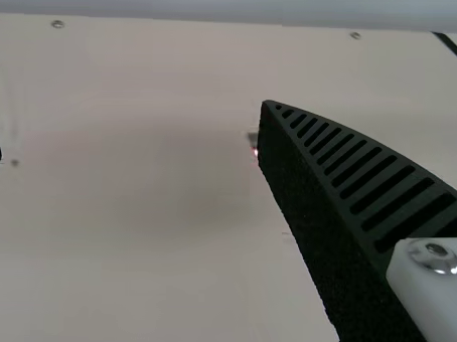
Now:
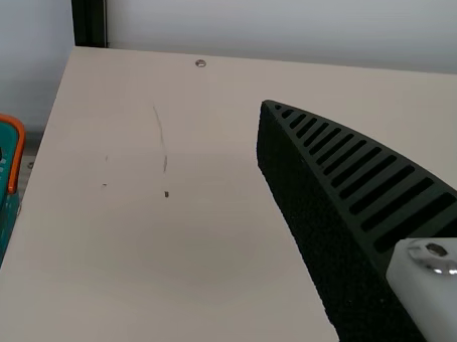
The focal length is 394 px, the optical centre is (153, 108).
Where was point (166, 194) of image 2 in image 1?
[14, 163]
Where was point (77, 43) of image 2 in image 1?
out of view
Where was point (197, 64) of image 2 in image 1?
[54, 26]
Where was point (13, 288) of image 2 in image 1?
out of view
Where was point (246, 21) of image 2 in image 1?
out of view
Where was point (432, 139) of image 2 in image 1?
[277, 85]
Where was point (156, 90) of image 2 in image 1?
[7, 54]
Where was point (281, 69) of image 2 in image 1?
[142, 27]
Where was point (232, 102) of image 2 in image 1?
[89, 62]
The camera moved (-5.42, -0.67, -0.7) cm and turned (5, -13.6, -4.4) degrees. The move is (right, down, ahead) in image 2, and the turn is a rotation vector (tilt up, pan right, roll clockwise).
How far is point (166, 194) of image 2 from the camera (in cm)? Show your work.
Same point in image 1: (14, 163)
Lens distortion: small
Corrected for the turn = (14, 163) rotated by (-5, 13.6, 4.4) degrees = (107, 188)
Parallax in x = 107 − 166 = -59 px
Pixels from centre = 107 − 153 = -46 px
Depth = (focal length × move right − pixels from centre × move ahead) ÷ parallax = (394 × (-5.42) − (-46) × (-0.7)) ÷ (-59) = (-2135.48 − 32.2) ÷ (-59) = -2167.68 ÷ (-59) = 36.7 cm
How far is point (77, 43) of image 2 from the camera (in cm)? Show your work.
Same point in image 1: out of view, so can't triangulate
Depth ≈ 52.7 cm
